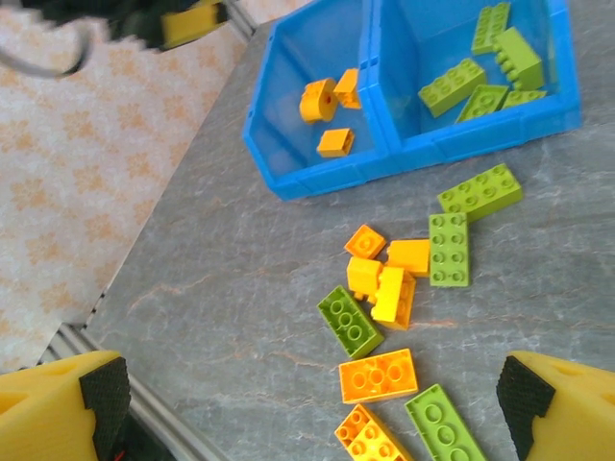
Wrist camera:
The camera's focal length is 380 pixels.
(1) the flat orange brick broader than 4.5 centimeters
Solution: no
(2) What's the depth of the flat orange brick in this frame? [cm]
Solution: Depth: 31.0 centimeters.
